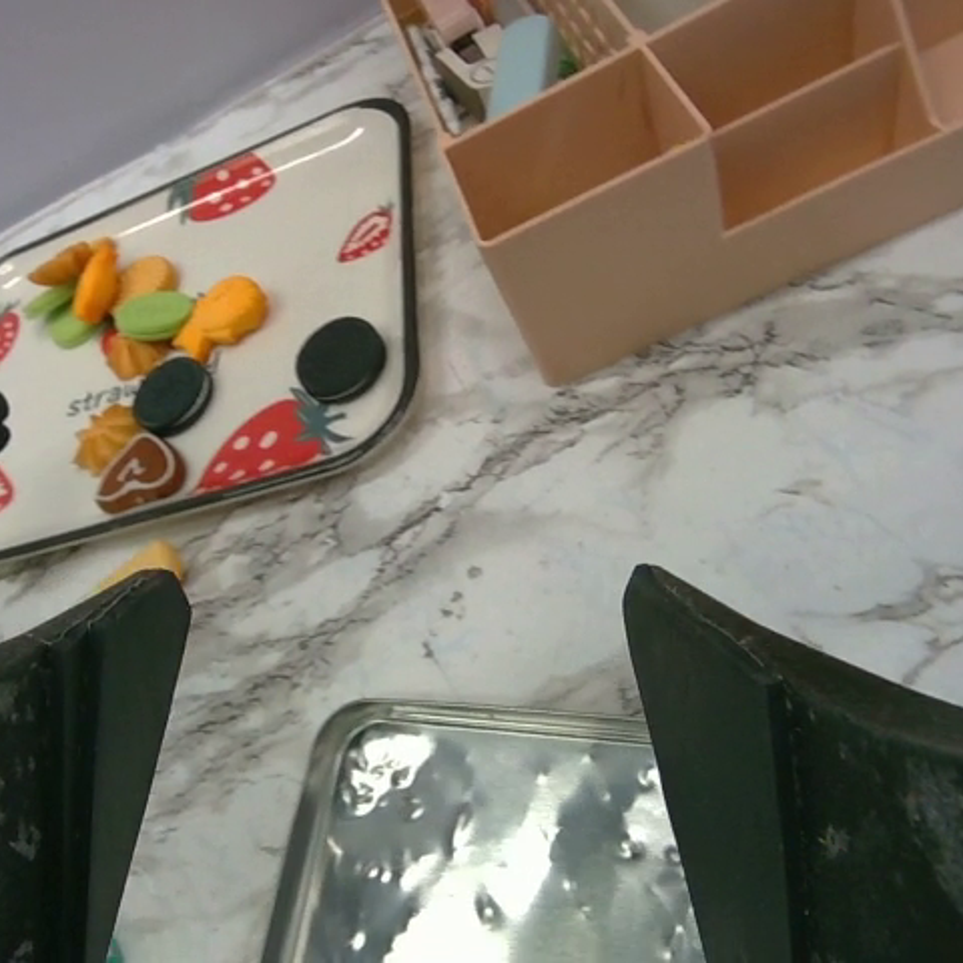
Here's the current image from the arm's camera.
If this photo were mirrored horizontally, would the brown heart cookie at (147,472) appear to the left or right of the black round cookie at (344,356)? right
Once the image is turned upside down by a half-turn rotation, is the brown heart cookie at (147,472) on the right or left of the black round cookie at (344,356)? right
